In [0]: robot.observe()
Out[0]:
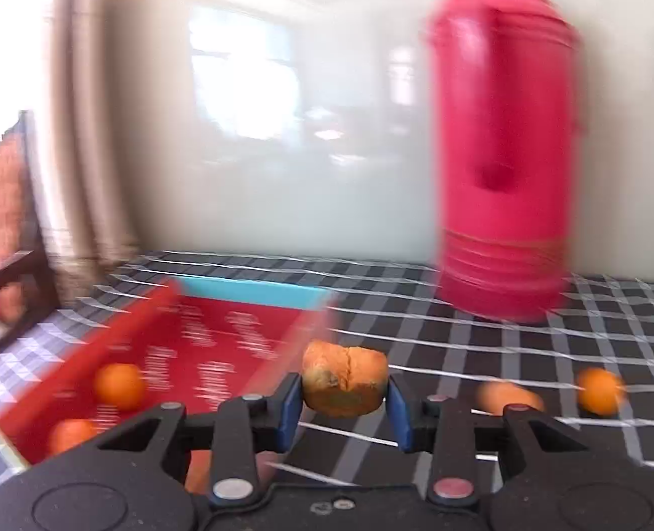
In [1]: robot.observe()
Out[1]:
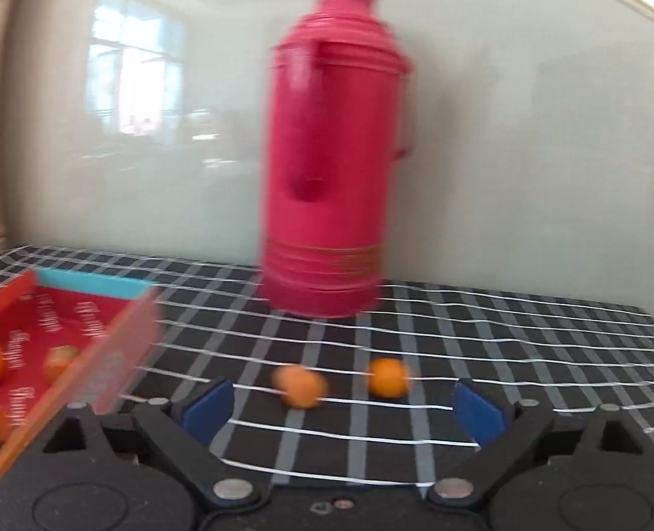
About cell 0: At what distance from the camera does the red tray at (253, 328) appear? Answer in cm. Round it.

About 34 cm.

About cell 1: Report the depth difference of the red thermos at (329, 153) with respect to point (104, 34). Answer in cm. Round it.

About -10 cm.

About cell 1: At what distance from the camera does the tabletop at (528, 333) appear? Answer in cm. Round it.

About 39 cm.

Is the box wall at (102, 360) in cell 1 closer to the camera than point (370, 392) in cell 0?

No.

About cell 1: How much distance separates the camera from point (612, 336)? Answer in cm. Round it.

About 39 cm.

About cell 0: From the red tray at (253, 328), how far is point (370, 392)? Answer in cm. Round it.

About 24 cm.

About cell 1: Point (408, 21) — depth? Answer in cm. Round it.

About 42 cm.

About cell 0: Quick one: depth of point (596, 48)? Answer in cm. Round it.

About 30 cm.

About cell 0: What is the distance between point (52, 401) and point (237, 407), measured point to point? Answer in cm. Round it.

About 23 cm.

